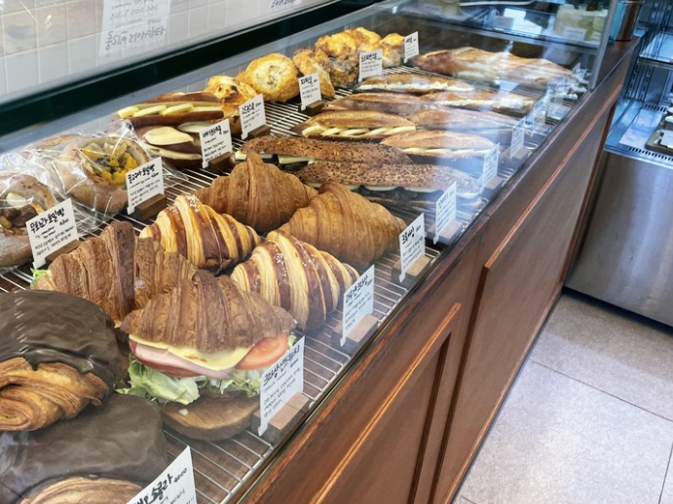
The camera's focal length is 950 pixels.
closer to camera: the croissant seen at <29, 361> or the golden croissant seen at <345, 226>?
The closer one is the croissant.
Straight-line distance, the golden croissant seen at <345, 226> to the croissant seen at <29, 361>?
Approximately 0.391 metres.
